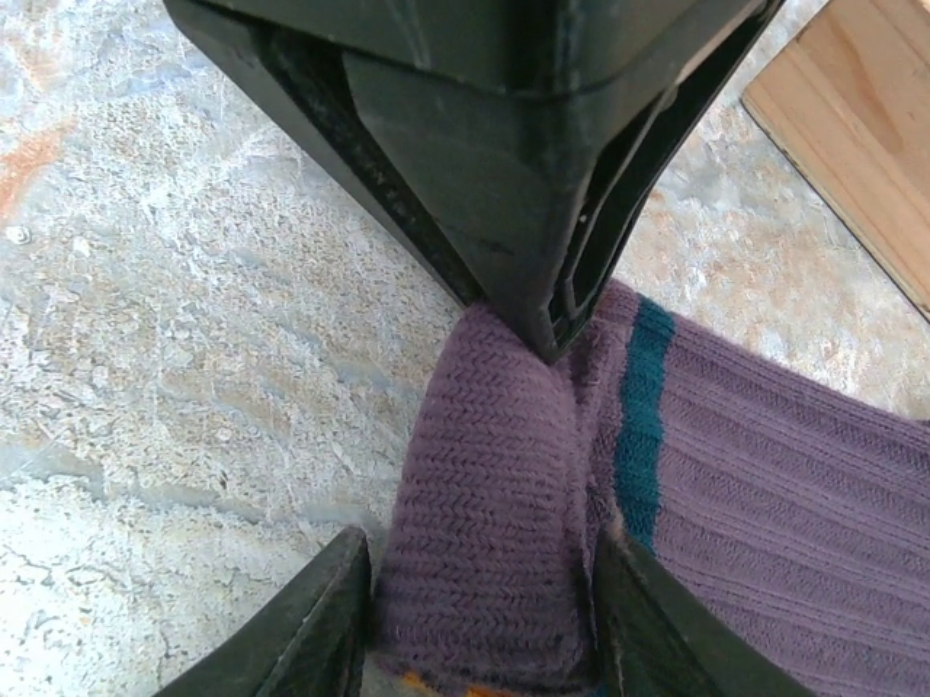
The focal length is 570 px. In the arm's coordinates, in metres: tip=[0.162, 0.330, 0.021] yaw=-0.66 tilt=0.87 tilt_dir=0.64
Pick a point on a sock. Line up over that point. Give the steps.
Sock: at (773, 490)
Spot straight below the gripper: (482, 556)
Offset right in the picture ~ 0.071 m
Offset up in the picture ~ 0.015 m
Picture right, in the arm's axes = (cos(yaw), sin(yaw)) = (cos(-0.66), sin(-0.66)) = (0.790, -0.613)
Picture up, in the arm's axes = (-sin(yaw), cos(yaw)) = (0.613, 0.790)
Move = offset right * picture right + offset up * picture up = 0.071 * (0.790, -0.613) + 0.015 * (0.613, 0.790) = (0.065, -0.032) m
Target = tip + move = (0.162, 0.330) + (0.065, -0.032) = (0.227, 0.298) m
Length of the move = sqrt(0.065**2 + (-0.032)**2) = 0.072 m
Lined up before moving (within 0.02 m)? 0.072 >= 0.02, so no
